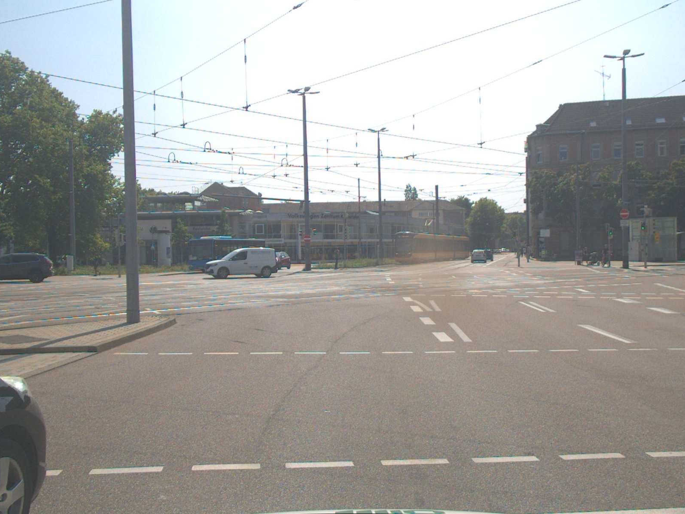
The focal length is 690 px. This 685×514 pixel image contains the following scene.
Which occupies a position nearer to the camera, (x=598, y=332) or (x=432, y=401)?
(x=432, y=401)

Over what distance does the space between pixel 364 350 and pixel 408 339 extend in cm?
166

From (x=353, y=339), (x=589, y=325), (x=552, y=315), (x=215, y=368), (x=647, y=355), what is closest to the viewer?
(x=215, y=368)

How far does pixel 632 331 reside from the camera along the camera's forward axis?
13968 mm

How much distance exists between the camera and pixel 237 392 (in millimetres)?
7755

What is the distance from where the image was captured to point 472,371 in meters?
9.24

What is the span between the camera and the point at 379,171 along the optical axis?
76.9m

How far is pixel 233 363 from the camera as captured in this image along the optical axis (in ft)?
32.6

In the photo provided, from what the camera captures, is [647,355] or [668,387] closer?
[668,387]

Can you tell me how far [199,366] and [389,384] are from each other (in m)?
2.86

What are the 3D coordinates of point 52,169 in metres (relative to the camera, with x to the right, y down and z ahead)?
(-27.37, -7.81, 65.51)

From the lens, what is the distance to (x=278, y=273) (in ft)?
144

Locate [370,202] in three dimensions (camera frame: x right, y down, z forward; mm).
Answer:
(2793, -5081, 67367)

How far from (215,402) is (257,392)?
0.69 m

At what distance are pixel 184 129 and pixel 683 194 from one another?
222 feet

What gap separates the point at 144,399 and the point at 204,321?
840cm

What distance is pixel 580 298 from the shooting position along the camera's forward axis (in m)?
22.2

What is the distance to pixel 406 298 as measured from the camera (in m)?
22.1

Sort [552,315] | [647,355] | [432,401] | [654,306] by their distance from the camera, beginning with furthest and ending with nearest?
[654,306]
[552,315]
[647,355]
[432,401]

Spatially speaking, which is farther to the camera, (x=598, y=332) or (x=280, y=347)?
(x=598, y=332)

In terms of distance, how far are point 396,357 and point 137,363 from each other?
12.3 ft

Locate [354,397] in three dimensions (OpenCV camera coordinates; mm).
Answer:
(130, 1431, 7400)

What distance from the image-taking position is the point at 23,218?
64403 millimetres
